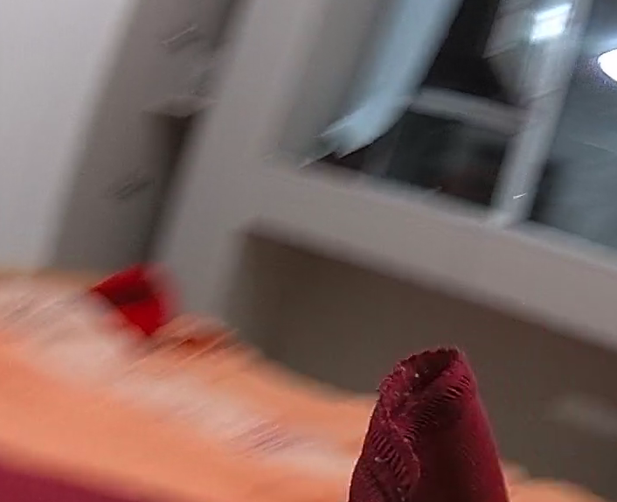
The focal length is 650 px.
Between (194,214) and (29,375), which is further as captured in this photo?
(194,214)

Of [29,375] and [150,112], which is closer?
[29,375]

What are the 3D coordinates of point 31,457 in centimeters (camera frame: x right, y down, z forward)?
(-20.7, 14.1, 42.8)

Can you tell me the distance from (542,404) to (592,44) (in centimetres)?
148.0

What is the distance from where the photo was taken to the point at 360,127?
2.108 m

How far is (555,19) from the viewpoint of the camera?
7.572 ft

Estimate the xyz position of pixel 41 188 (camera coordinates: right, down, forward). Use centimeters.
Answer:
(-87.3, -23.1, 200.7)

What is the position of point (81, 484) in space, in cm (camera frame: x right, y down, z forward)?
(-15.3, 14.6, 39.0)

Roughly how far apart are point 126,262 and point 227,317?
1.843ft

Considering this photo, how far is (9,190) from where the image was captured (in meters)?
1.903

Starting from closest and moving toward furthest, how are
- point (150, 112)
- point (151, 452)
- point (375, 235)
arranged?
1. point (151, 452)
2. point (375, 235)
3. point (150, 112)

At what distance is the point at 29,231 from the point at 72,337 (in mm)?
1237

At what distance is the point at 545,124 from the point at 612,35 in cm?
53.4

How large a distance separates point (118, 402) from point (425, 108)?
2.155m

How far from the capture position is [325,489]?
507 mm

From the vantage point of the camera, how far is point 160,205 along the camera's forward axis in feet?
8.134

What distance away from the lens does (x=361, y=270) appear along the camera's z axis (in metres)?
2.311

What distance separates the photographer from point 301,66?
2070 millimetres

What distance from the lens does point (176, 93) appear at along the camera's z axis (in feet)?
7.789

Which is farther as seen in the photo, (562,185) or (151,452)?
(562,185)

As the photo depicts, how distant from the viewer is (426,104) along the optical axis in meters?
2.472

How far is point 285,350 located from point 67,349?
1.566 metres

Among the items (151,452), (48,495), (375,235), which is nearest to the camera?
(48,495)
